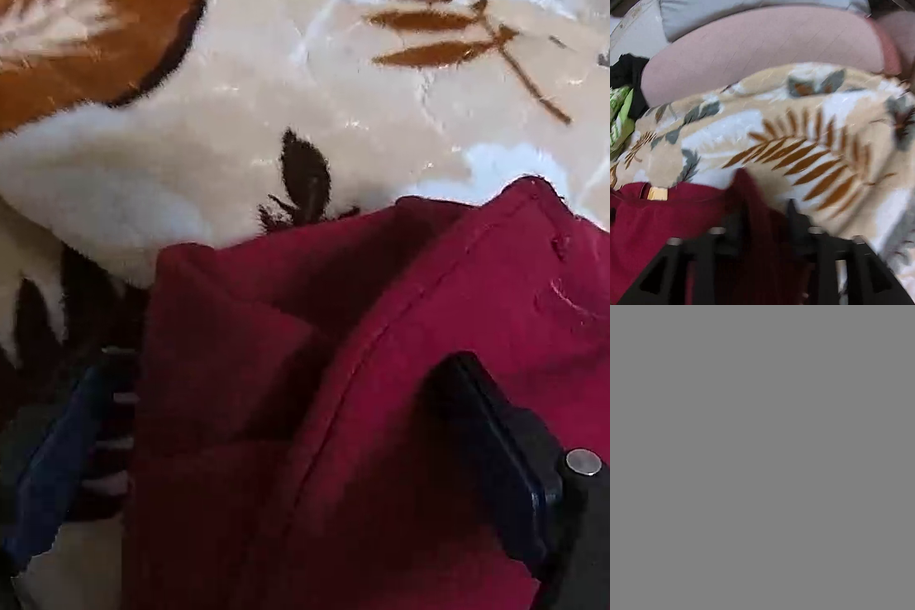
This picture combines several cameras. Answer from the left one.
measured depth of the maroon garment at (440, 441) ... 10.3 cm.
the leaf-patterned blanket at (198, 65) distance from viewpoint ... 14.3 cm.
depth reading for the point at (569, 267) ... 12.8 cm.
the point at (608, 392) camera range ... 11.6 cm.
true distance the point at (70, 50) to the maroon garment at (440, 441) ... 15.2 cm.
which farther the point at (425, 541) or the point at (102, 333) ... The point at (102, 333).
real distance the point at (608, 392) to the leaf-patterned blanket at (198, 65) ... 15.2 cm.
